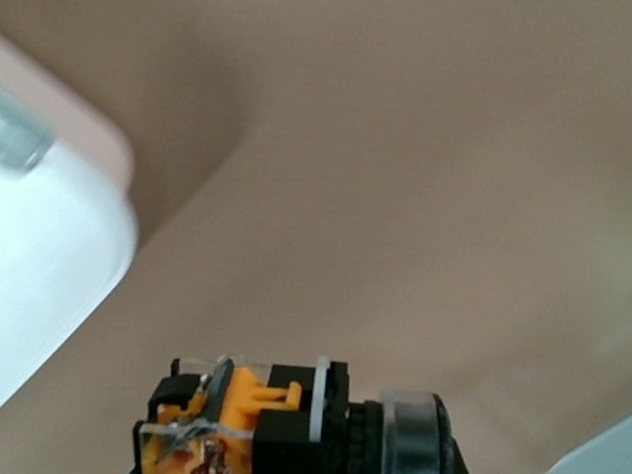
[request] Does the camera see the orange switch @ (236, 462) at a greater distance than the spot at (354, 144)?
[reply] no
